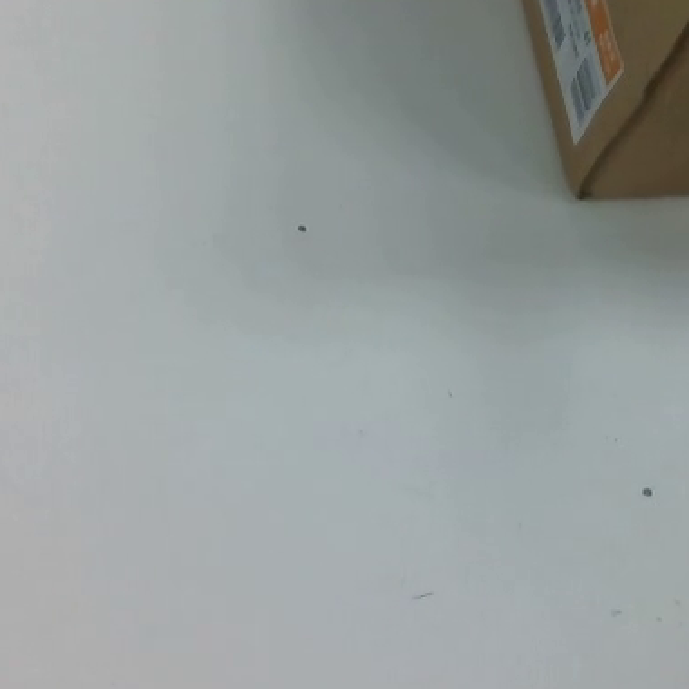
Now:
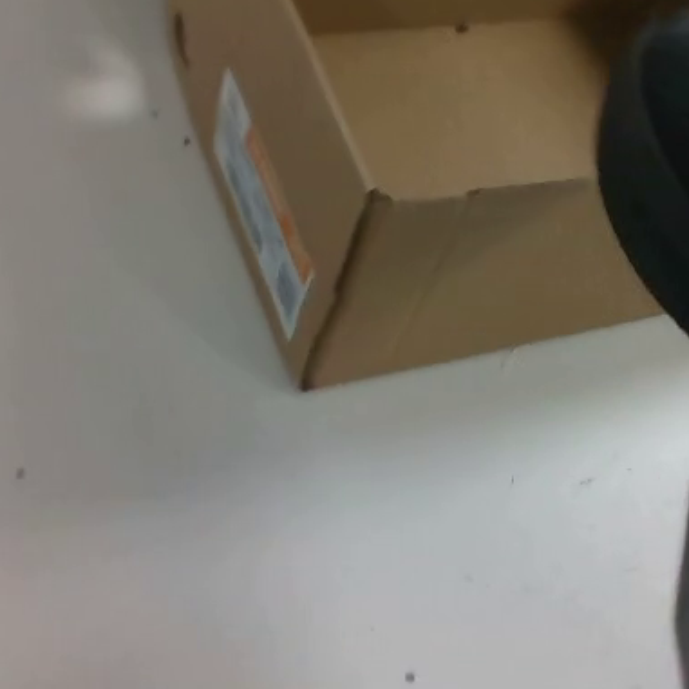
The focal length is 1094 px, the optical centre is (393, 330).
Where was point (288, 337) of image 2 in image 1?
[575, 141]
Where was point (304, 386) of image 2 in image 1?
[582, 194]
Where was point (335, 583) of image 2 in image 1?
[586, 391]
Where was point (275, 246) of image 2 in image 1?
[580, 42]
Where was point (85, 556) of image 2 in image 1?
[353, 319]
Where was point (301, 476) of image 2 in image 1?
[565, 283]
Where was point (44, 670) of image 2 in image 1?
[307, 414]
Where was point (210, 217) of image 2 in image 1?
[507, 9]
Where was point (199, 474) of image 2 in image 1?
[467, 263]
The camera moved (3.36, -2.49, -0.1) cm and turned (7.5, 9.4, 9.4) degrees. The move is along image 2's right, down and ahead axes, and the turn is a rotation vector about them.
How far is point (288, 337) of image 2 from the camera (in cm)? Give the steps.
Match in image 1: (575, 141)
Lens distortion: small
Corrected for the turn = (575, 141) rotated by (-7.5, -9.4, -9.4) degrees = (372, 275)
Shift in x = 372 - 288 = 84 px
Pixels from centre = 372 - 393 = -21 px
Depth = (focal length * move right - pixels from centre * move ahead) / shift = (1094 * 3.36 - (-21) * (-0.1)) / 84 = (3675.84 - 2.1) / 84 = 3673.74 / 84 = 43.7 cm
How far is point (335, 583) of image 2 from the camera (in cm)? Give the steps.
Match in image 1: (586, 391)
Lens distortion: small
Corrected for the turn = (586, 391) rotated by (-7.5, -9.4, -9.4) degrees = (426, 516)
Shift in x = 426 - 335 = 91 px
Pixels from centre = 426 - 393 = 33 px
Depth = (focal length * move right - pixels from centre * move ahead) / shift = (1094 * 3.36 - 33 * (-0.1)) / 91 = (3675.84 - (-3.3)) / 91 = 3679.14 / 91 = 40.4 cm
